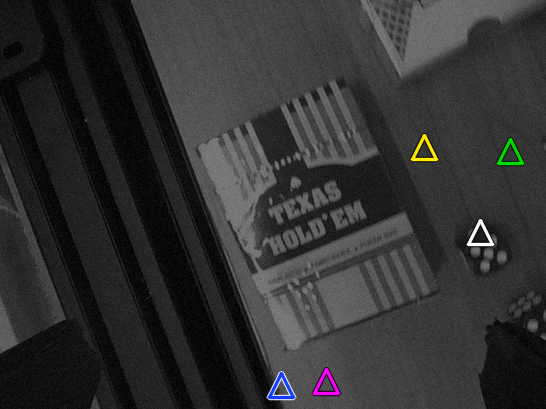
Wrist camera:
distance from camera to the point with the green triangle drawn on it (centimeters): 16.7
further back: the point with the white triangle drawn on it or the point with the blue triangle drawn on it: point with the blue triangle drawn on it
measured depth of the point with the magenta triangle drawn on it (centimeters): 19.1
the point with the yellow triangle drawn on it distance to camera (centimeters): 17.3
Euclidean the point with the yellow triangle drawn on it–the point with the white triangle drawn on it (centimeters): 4.0
